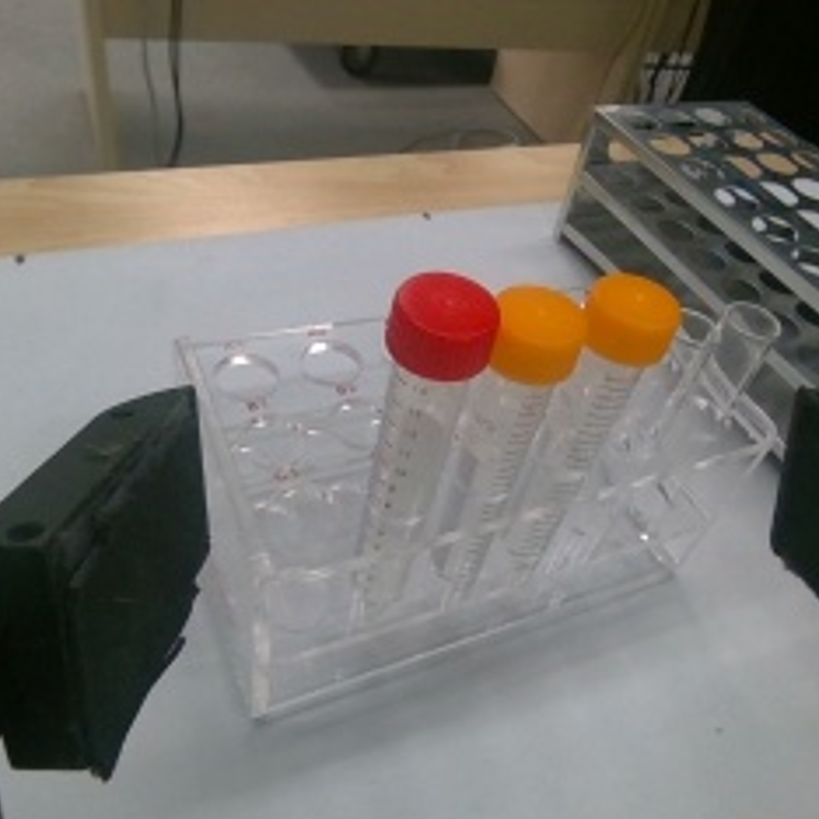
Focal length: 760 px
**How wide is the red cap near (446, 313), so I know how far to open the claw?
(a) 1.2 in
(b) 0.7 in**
b

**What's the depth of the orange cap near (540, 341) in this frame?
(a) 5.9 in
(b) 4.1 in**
a

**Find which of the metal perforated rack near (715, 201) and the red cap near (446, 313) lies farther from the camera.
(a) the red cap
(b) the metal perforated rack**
b

